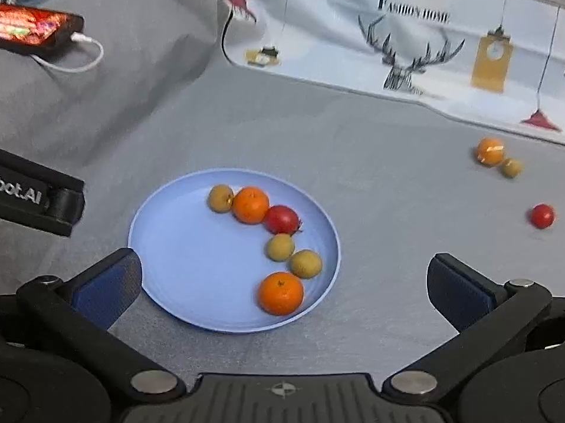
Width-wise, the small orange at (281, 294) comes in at 38 millimetres.
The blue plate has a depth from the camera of 396 millimetres.
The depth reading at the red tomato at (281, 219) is 429 millimetres.
